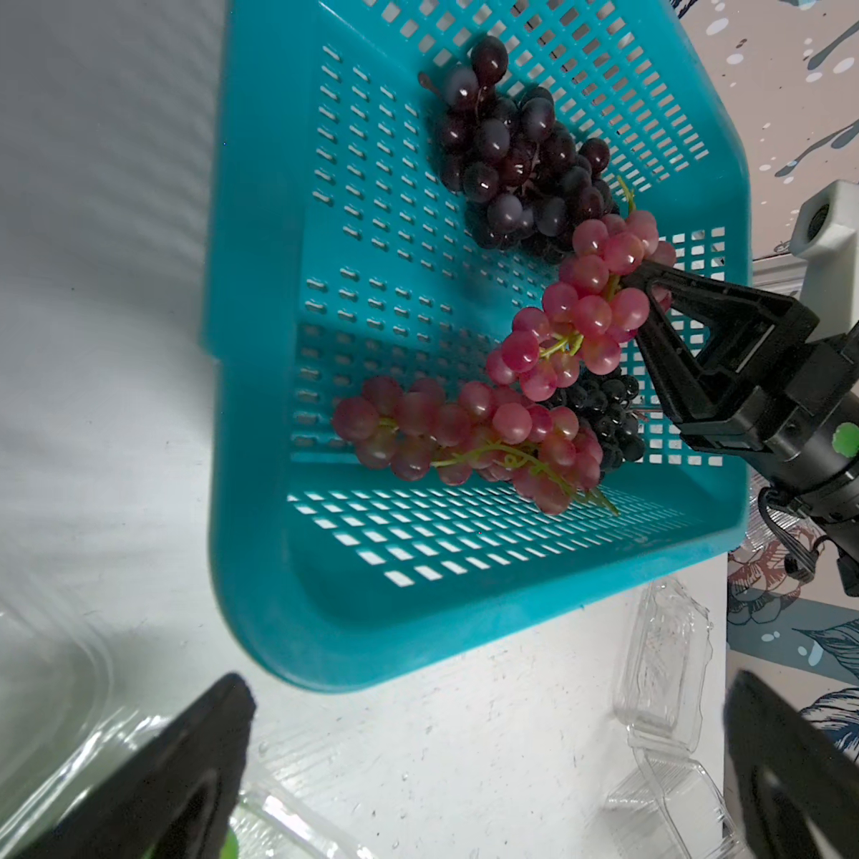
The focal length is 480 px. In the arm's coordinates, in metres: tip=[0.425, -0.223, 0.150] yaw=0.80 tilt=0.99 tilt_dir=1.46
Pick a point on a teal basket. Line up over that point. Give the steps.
Teal basket: at (370, 574)
Where the gripper would land: (401, 658)
Offset right in the image ~ 0.007 m, ignoring height (the point only appears left of the landing spot because of the viewpoint)
Offset up in the image ~ 0.013 m
Image right, in the arm's axes = (cos(yaw), sin(yaw)) = (cos(0.80), sin(0.80)) = (0.697, 0.717)
Image up, in the arm's axes = (-sin(yaw), cos(yaw)) = (-0.717, 0.697)
Move = offset right * image right + offset up * image up = 0.007 * (0.697, 0.717) + 0.013 * (-0.717, 0.697) = (-0.004, 0.014) m
Target = tip + move = (0.425, -0.223) + (-0.004, 0.014) = (0.421, -0.209) m
Length of the move = sqrt((-0.004)**2 + 0.014**2) = 0.015 m
Already lined up (within 0.02 m)? 0.015 < 0.02, so yes
